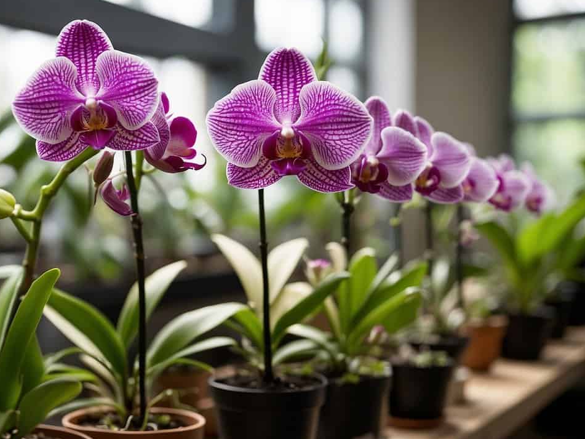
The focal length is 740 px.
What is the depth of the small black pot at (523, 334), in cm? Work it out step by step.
Edges: (526, 312), (526, 361)
Real span ~ 13.1 cm
Apparent span = 361 - 312 = 49 px
Distance = focal length * real span / apparent span = 740 * 13.1 / 49 = 197.8 cm
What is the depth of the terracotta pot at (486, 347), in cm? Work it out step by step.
Edges: (491, 315), (479, 372)
Real span ~ 14.8 cm
Apparent span = sqrt((491 - 479)**2 + (372 - 315)**2) = 58 px
Distance = focal length * real span / apparent span = 740 * 14.8 / 58 = 188.8 cm
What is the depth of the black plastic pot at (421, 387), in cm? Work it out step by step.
Edges: (389, 391), (448, 391)
Real span ~ 10.7 cm
Apparent span = 448 - 389 = 59 px
Distance = focal length * real span / apparent span = 740 * 10.7 / 59 = 134.2 cm
